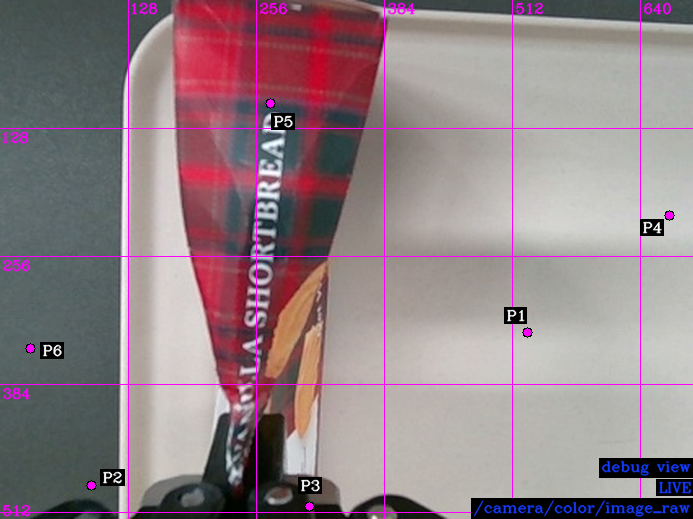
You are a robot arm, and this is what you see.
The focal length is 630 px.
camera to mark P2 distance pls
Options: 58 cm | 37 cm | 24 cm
24 cm
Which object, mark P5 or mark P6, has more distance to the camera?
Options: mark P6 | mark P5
mark P6
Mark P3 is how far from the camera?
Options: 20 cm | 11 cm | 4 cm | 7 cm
11 cm
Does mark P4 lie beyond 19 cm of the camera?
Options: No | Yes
Yes
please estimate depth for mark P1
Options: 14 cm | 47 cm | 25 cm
25 cm
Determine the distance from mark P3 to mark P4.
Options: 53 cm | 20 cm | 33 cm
20 cm
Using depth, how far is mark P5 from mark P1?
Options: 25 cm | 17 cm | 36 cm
17 cm
